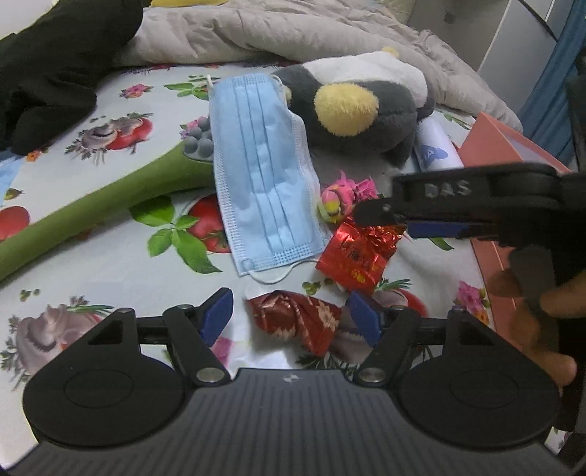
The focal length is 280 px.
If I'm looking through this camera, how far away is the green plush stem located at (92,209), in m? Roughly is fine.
0.19 m
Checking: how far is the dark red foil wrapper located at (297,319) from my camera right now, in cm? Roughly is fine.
17 cm
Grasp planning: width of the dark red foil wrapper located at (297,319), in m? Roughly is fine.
0.03 m
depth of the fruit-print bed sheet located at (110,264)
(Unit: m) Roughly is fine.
0.19 m
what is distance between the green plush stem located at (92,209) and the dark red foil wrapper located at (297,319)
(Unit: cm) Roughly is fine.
20 cm
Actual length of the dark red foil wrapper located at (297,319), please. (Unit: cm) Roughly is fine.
6 cm
